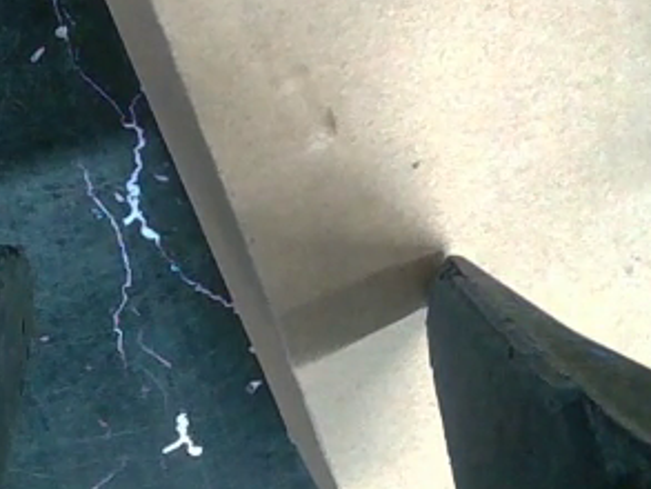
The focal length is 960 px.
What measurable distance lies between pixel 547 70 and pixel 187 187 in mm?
76

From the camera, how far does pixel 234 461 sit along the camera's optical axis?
0.24 metres

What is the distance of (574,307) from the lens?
6.61 inches

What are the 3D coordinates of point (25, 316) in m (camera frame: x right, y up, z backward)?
(-0.048, -0.011, -0.150)

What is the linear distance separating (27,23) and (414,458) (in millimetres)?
99

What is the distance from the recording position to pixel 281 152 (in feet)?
0.39

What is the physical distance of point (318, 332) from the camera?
0.14m

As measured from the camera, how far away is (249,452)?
23.8 centimetres

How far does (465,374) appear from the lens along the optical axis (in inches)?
5.13

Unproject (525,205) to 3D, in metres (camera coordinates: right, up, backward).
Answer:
(0.030, 0.006, -0.147)

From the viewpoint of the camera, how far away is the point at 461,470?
0.13m

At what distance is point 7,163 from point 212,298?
0.187ft

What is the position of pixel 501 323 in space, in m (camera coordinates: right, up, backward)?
(0.020, -0.009, -0.114)

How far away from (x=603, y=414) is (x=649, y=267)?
90mm

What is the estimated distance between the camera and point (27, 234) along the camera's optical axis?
17.2 cm

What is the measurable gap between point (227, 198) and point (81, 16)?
52mm

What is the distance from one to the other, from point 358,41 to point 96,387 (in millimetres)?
115

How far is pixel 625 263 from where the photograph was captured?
0.549 ft
